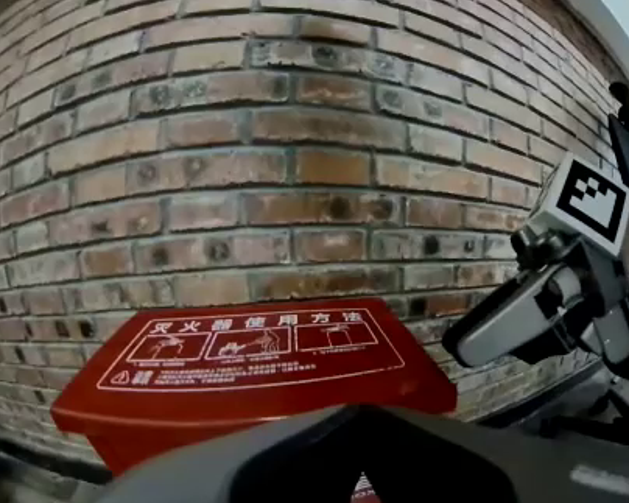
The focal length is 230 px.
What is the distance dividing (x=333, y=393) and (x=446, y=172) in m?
0.393

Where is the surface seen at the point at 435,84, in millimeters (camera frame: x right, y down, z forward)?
(197, -303, 347)

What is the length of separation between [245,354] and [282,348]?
0.037 meters

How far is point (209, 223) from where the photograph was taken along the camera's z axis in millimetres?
343

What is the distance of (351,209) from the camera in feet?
1.191

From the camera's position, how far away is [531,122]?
0.373 metres

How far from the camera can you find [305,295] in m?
0.374

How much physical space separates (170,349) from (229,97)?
0.340 metres

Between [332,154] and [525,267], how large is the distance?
0.958ft

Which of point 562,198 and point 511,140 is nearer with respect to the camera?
point 562,198

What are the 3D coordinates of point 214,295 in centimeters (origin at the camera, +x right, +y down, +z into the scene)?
(-15.9, 6.5, 35.8)

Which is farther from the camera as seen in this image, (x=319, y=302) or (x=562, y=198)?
(x=319, y=302)

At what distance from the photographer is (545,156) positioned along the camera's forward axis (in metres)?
0.388

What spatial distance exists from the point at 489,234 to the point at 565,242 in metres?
0.336

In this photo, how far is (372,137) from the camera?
35.1 cm

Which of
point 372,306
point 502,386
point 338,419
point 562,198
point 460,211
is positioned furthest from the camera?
point 502,386

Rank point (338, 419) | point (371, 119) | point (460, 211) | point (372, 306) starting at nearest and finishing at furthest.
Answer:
point (338, 419) < point (372, 306) < point (371, 119) < point (460, 211)

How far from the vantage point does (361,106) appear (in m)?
0.342

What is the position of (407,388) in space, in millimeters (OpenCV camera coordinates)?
(72, 109, 156)

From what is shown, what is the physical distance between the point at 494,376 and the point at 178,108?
0.887 meters

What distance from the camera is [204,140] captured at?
0.326 m

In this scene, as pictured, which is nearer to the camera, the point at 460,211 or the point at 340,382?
the point at 340,382

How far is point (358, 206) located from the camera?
364 millimetres
